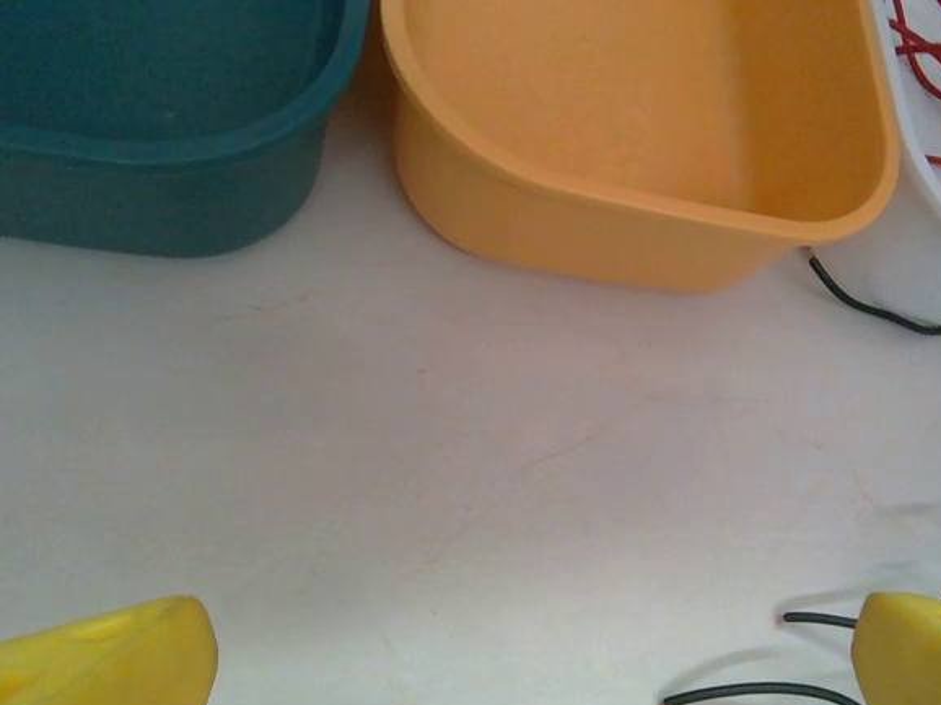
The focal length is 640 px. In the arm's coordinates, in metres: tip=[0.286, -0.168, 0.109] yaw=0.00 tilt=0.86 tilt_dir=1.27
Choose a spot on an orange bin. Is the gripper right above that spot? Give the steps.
Orange bin: pixel (648, 142)
Spot straight below the gripper: (421, 630)
Gap right in the image ≈ 0.081 m
Gap up in the image ≈ 0.182 m
Image right, in the arm's axes = (cos(yaw), sin(yaw)) = (cos(0.00), sin(0.00)) = (1.000, 0.000)
Image up, in the arm's axes = (-sin(yaw), cos(yaw)) = (0.000, 1.000)
Move = gap right * image right + gap up * image up = 0.081 * (1.000, 0.000) + 0.182 * (0.000, 1.000) = (0.081, 0.182) m
Target = tip + move = (0.286, -0.168) + (0.081, 0.182) = (0.367, 0.014) m
Distance to move = sqrt(0.081^2 + 0.182^2) = 0.199 m
Lined up (within 0.02 m)? 0.199 >= 0.02, so no
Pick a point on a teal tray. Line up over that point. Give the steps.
Teal tray: pixel (165, 121)
Spot straight below the gripper: (421, 630)
Gap right in the image ≈ -0.089 m
Gap up in the image ≈ 0.150 m
Image right, in the arm's axes = (cos(yaw), sin(yaw)) = (cos(0.00), sin(0.00)) = (1.000, 0.000)
Image up, in the arm's axes = (-sin(yaw), cos(yaw)) = (0.000, 1.000)
Move = gap right * image right + gap up * image up = -0.089 * (1.000, 0.000) + 0.150 * (0.000, 1.000) = (-0.089, 0.150) m
Target = tip + move = (0.286, -0.168) + (-0.089, 0.150) = (0.197, -0.018) m
Distance to move = sqrt((-0.089)^2 + 0.150^2) = 0.174 m
Lined up to begin with (within 0.02 m)? 0.174 >= 0.02, so no
